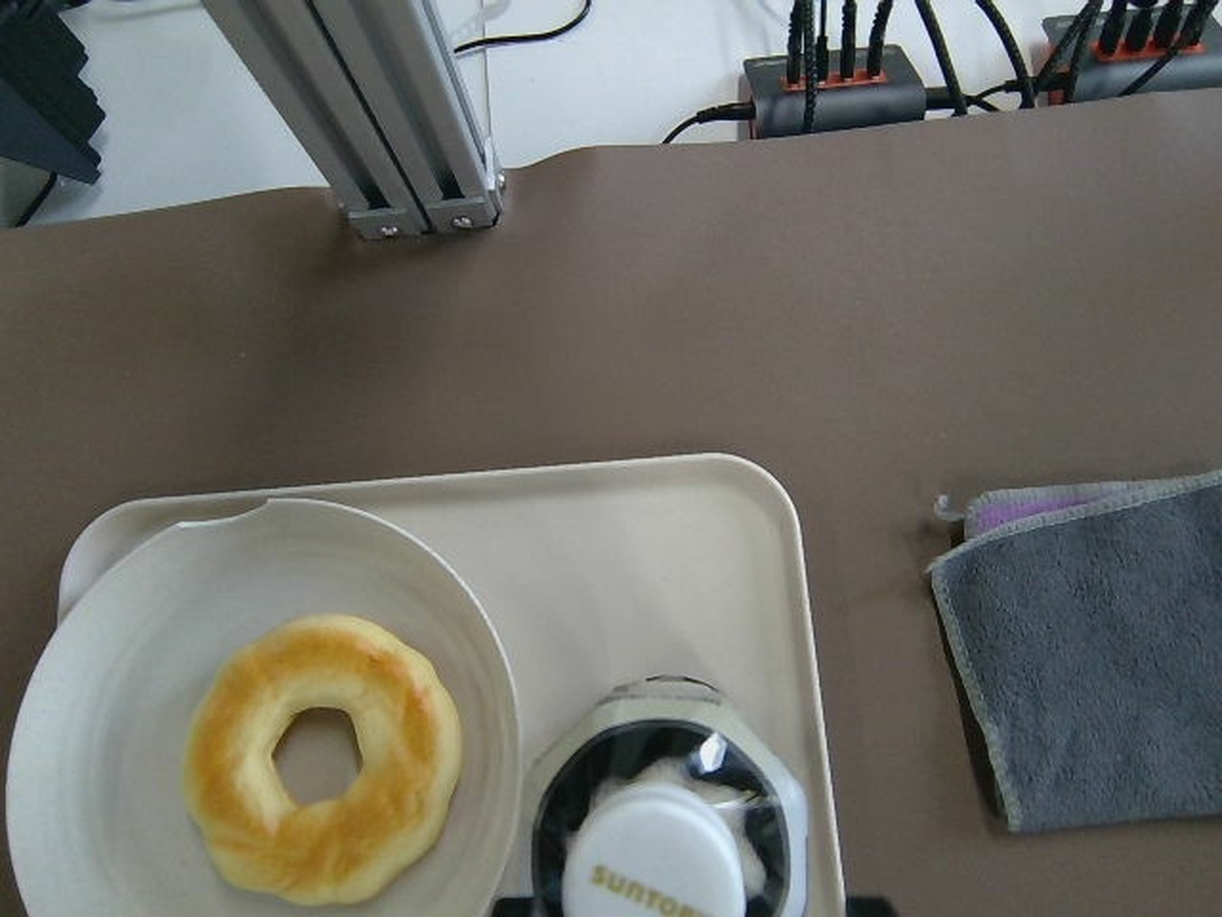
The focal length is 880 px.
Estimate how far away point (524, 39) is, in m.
0.546
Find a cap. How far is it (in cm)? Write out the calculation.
Position in the image: (659, 858)
Endpoints: (569, 848), (737, 848)
Size in pixels = 737 - 569 = 168 px
Actual size ≈ 3.4 cm
Distance from the camera = focal length × actual size / size in pixels = 880 × 3.4 / 168 = 17.8 cm
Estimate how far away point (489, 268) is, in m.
0.398
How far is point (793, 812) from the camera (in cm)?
20.6
